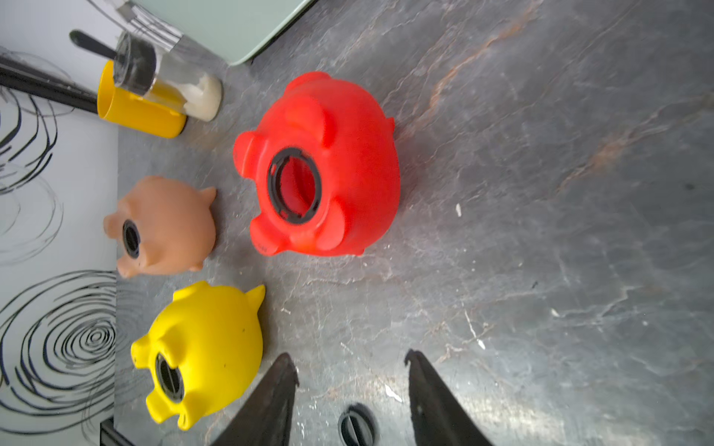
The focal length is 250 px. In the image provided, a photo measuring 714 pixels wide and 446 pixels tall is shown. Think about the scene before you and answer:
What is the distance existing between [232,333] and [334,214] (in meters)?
0.182

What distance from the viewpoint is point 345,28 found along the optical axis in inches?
9.98

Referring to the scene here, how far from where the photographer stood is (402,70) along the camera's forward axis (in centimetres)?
21.7

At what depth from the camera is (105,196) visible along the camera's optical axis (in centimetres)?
65.1

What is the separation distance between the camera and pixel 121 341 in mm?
557

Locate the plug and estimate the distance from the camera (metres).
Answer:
(357, 429), 0.220 metres

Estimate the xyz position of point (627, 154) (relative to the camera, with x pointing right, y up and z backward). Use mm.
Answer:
(156, 36, -140)

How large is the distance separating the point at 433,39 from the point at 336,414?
0.320 meters

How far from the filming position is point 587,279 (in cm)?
14.6

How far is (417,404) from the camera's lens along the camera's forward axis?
0.082 metres

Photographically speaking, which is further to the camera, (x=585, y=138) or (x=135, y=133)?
(x=135, y=133)

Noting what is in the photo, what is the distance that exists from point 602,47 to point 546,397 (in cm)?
19.9

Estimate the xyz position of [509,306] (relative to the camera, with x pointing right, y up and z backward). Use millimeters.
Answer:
(107, -52, -166)

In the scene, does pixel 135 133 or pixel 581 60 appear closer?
pixel 581 60

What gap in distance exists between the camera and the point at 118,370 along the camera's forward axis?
0.559m

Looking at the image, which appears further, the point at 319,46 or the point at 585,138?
the point at 319,46

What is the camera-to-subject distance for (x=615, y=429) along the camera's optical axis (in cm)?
13.7

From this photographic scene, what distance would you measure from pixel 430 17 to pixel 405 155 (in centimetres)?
10.7
